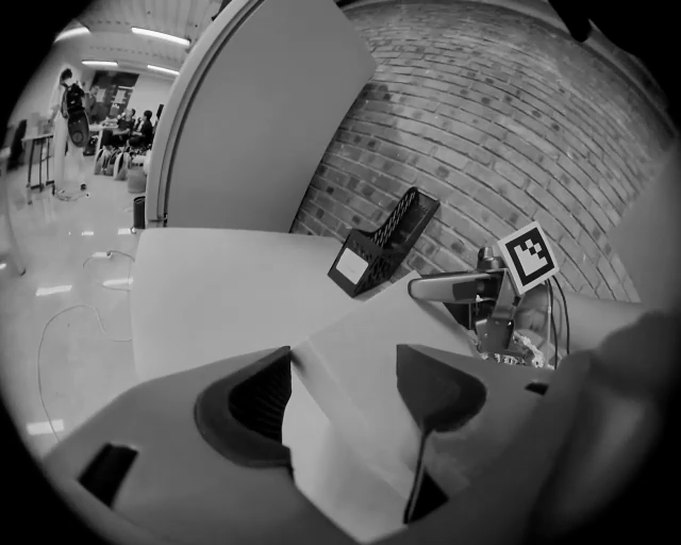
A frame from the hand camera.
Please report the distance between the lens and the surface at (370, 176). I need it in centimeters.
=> 54.7 cm
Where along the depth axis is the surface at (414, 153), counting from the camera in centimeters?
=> 45.1 cm
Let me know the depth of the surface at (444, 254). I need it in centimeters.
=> 45.5 cm
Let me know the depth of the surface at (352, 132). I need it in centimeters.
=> 55.3 cm
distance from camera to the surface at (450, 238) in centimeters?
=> 43.9 cm
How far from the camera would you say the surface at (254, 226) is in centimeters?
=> 56.6 cm
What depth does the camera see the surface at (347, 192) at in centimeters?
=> 60.8 cm
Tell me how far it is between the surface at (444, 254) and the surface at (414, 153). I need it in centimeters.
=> 35.7 cm
